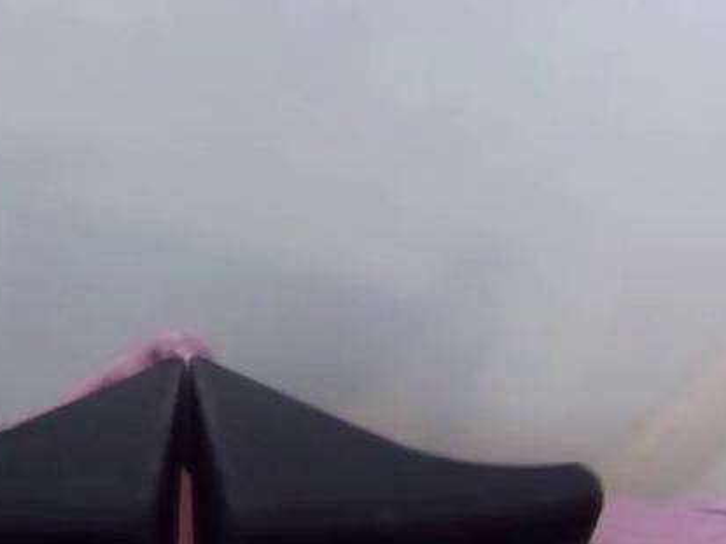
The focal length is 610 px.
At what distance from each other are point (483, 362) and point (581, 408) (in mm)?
253

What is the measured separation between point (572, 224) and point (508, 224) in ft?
0.250

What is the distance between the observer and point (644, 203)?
54.1 centimetres

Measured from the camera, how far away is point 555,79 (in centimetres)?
41.3

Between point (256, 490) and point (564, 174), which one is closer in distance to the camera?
point (256, 490)

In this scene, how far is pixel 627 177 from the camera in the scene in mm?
508

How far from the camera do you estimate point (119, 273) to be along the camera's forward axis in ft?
1.343

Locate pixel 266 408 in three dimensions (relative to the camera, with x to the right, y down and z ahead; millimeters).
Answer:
(-11, 17, 73)

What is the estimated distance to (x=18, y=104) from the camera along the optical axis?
11.93 inches

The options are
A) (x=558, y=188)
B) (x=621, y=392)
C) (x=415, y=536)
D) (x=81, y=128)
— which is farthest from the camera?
(x=621, y=392)

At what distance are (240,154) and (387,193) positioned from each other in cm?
11.3

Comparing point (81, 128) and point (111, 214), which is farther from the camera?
point (111, 214)

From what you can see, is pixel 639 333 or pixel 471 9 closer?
pixel 471 9

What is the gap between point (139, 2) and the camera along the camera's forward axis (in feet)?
0.958

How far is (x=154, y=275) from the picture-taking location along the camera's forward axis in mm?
421

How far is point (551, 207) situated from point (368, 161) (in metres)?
0.184

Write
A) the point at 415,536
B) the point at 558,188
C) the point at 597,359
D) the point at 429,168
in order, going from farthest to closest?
the point at 597,359 → the point at 558,188 → the point at 429,168 → the point at 415,536

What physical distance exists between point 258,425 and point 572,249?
1.728 ft

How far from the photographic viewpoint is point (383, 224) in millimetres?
454

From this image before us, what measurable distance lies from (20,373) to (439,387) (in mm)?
406

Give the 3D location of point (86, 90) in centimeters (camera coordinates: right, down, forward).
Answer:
(-15.8, -10.7, 31.4)

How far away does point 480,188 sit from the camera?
46.0cm

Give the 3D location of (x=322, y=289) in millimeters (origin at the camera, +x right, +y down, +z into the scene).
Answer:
(-32, 14, 480)
